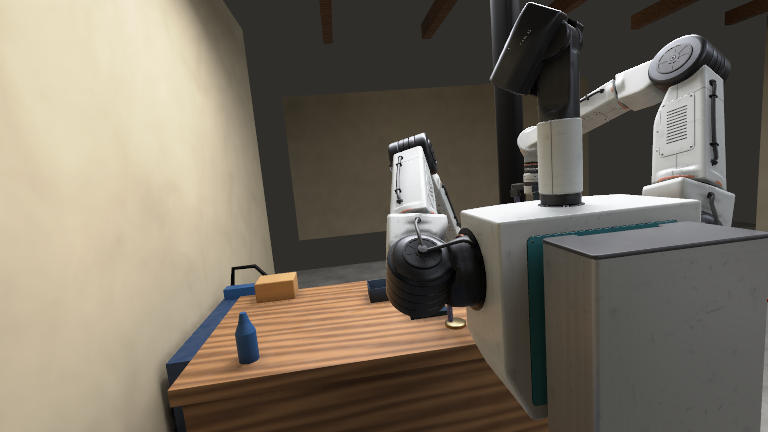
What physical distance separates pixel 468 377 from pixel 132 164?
1.551m

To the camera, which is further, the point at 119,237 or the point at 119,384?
the point at 119,237

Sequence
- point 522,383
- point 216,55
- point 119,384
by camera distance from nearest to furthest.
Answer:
point 522,383, point 119,384, point 216,55

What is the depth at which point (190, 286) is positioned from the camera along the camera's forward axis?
192.7 cm

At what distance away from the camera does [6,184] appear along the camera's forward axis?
3.014 feet

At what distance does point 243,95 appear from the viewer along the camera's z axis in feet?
11.773

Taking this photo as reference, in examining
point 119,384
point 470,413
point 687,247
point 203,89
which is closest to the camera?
point 687,247

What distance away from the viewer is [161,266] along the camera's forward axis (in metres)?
1.646

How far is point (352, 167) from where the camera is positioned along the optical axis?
7644mm

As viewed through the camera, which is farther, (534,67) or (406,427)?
(406,427)

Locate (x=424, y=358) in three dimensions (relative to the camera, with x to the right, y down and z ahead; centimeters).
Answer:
(11.9, 41.9, 104.9)

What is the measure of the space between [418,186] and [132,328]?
4.409ft

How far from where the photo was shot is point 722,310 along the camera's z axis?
39.3cm

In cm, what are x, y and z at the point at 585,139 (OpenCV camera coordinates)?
(467.3, -177.4, 826.8)

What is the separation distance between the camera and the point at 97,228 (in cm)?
124.3

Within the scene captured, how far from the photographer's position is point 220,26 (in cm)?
302.7

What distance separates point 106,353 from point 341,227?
6552 millimetres

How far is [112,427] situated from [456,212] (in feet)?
24.171

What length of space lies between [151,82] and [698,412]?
2178 mm

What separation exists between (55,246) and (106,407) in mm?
571

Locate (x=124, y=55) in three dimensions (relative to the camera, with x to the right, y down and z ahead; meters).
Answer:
(-1.110, -0.686, 1.524)

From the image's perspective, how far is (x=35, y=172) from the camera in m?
1.011
